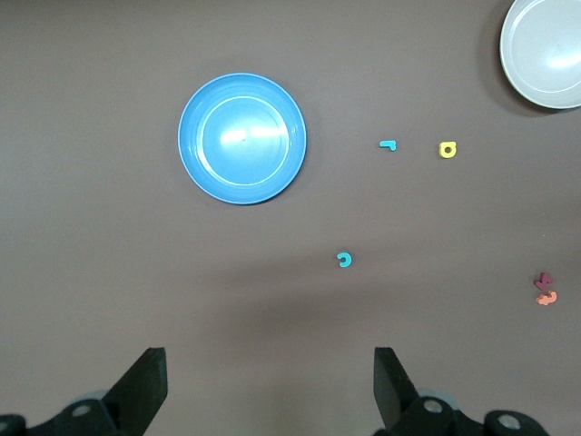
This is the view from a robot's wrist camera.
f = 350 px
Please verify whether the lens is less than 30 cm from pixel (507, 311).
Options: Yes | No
No

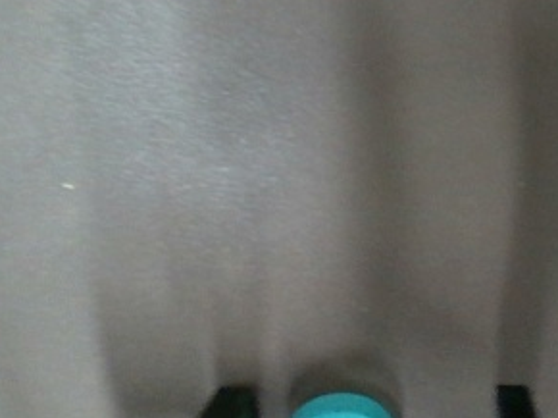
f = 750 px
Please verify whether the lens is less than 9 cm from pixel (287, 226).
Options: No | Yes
No

